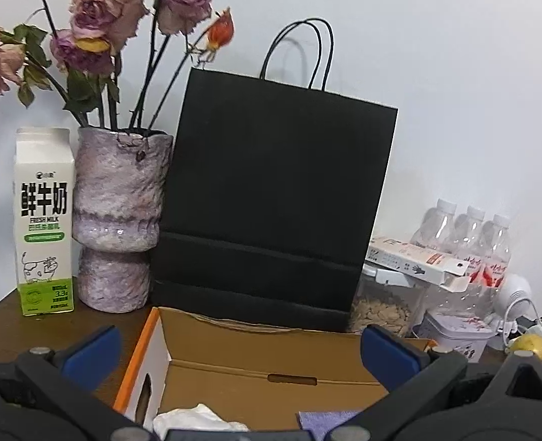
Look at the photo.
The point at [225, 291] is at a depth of 463 millimeters.
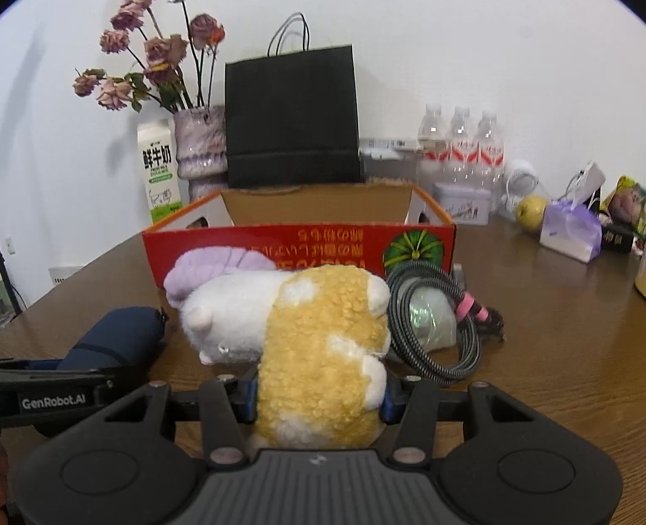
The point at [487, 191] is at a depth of 508 millimeters.
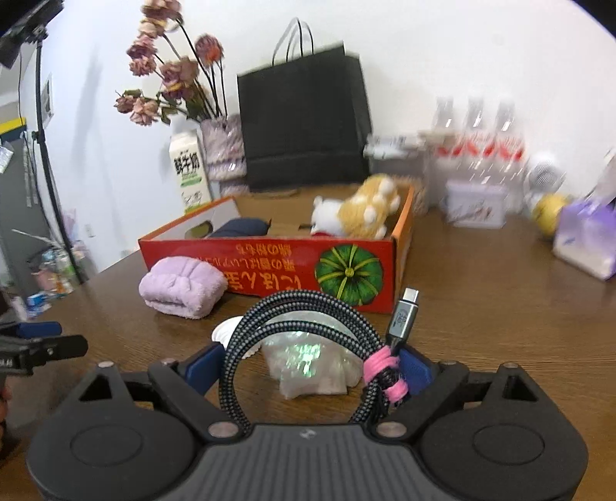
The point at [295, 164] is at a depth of 525 millimeters.
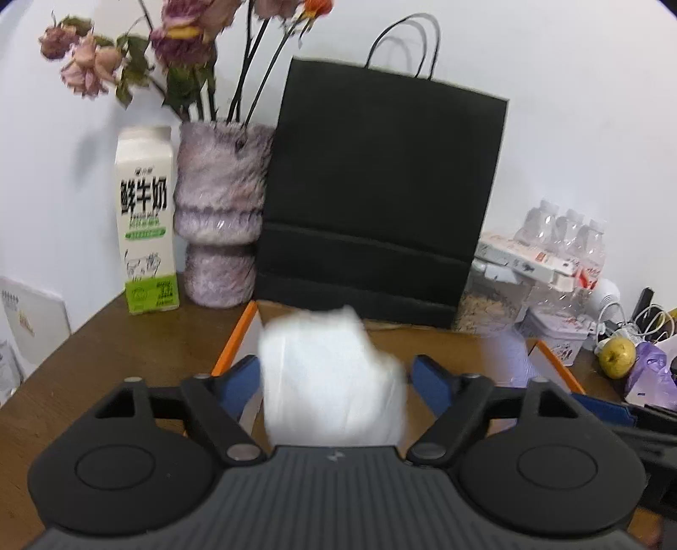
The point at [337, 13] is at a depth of 334 millimeters.
